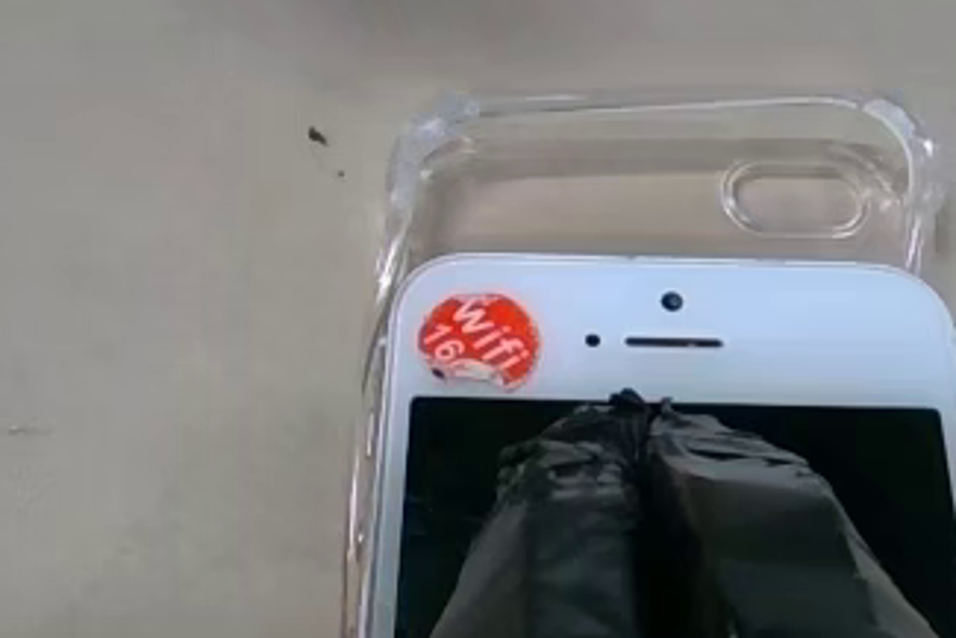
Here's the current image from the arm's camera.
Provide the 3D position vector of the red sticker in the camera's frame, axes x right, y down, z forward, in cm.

(-0.3, -0.3, 11.3)

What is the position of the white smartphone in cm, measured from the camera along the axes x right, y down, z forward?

(3.1, -0.1, 11.5)

